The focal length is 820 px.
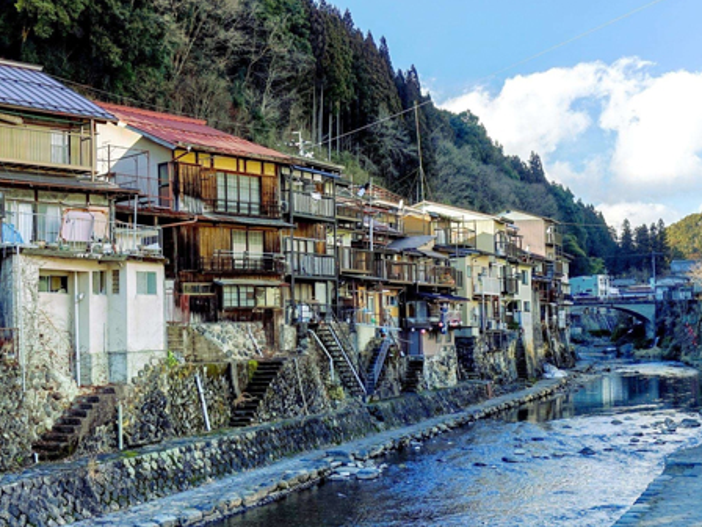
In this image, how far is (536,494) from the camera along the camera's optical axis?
25310mm

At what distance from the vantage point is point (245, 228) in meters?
34.2

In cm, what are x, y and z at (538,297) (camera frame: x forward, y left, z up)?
(7240, -1587, -289)

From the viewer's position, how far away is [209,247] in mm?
32538

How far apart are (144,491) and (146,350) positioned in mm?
5401

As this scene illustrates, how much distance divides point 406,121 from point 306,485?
53.7 m

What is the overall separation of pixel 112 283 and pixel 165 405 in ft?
14.2

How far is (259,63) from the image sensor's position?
185 feet

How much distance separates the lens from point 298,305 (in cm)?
3632

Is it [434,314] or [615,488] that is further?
[434,314]

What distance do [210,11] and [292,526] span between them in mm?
36553

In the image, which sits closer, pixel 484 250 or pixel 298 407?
pixel 298 407

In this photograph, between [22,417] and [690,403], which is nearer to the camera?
[22,417]

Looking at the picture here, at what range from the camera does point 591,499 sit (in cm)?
2458

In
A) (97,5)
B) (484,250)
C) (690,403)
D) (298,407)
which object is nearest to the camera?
(298,407)

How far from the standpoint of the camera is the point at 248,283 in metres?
34.0

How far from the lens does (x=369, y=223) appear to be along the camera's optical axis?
44.4m

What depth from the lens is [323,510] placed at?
23065 millimetres

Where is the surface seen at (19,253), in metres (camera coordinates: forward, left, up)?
(22.39, 9.46, 0.29)

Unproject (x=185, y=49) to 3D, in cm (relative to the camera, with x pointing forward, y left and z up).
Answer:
(4835, 1004, 1290)

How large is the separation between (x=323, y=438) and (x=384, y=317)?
48.7 ft

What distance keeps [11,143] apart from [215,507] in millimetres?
12636

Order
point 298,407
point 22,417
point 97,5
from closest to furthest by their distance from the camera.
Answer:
point 22,417 → point 298,407 → point 97,5
